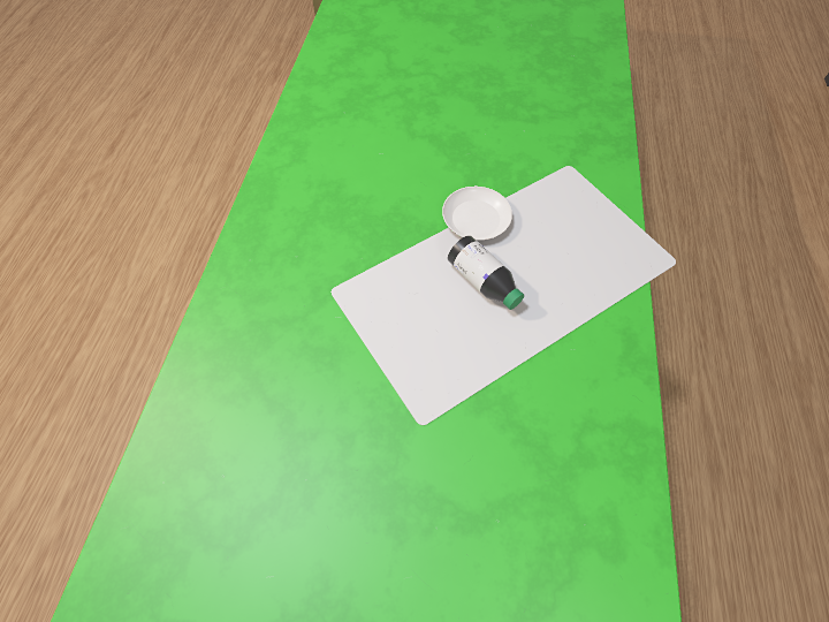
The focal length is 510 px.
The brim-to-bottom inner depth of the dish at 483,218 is 1.5 cm.
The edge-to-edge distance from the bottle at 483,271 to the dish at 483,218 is 0.9 cm.
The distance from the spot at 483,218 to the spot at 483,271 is 14.5 cm.
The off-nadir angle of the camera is 30 deg.
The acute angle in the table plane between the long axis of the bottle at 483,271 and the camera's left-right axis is 51 deg.
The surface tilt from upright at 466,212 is 90 deg.
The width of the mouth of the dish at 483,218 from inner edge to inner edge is 11.0 cm.
